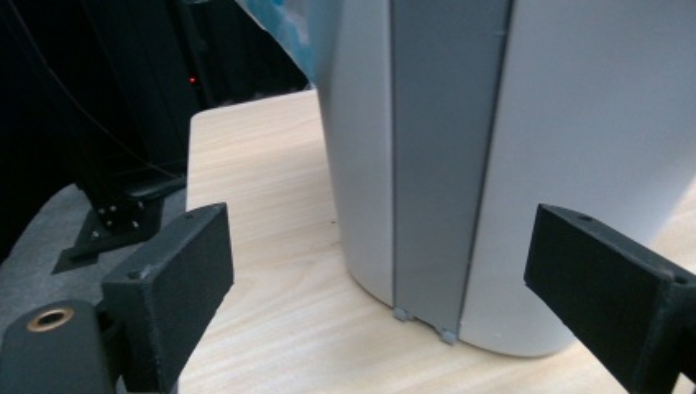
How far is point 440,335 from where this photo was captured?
203 mm

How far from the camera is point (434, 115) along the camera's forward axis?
0.14 m

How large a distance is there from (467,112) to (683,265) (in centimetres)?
21.2

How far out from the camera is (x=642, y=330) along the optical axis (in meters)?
0.07

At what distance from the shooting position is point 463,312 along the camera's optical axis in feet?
0.60

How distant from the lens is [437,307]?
19.3 centimetres

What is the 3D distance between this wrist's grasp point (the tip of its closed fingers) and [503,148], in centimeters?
5.6

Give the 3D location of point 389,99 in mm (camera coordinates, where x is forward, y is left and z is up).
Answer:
(145, -18, 40)

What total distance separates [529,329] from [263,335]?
0.14 metres

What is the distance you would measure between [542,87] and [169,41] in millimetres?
1482

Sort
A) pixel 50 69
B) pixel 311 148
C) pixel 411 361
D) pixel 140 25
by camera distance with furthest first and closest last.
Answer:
pixel 140 25, pixel 50 69, pixel 311 148, pixel 411 361

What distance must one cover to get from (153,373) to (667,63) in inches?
5.96

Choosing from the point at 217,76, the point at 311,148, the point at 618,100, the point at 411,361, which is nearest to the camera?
the point at 618,100

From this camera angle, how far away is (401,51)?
0.13 meters

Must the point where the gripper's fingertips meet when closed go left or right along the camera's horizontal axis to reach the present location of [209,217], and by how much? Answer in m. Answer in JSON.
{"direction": "left", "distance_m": 0.043}

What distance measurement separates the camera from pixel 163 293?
0.212 feet

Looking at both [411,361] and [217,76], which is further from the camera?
[217,76]

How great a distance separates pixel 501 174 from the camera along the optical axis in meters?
0.14

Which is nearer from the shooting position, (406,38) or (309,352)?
(406,38)

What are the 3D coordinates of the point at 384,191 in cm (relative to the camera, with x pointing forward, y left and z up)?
(17.2, -1.9, 0.2)

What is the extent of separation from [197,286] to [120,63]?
1.49m

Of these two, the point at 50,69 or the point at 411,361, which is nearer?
the point at 411,361

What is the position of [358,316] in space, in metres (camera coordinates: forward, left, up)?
(0.218, -0.008, -0.074)

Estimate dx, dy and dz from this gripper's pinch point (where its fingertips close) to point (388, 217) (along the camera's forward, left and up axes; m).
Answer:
(0.067, -0.010, -0.004)

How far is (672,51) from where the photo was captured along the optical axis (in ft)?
0.33

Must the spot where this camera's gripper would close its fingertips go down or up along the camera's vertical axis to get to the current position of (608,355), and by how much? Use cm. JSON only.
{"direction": "down", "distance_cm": 2.6}

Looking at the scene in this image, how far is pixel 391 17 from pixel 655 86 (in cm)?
8.6
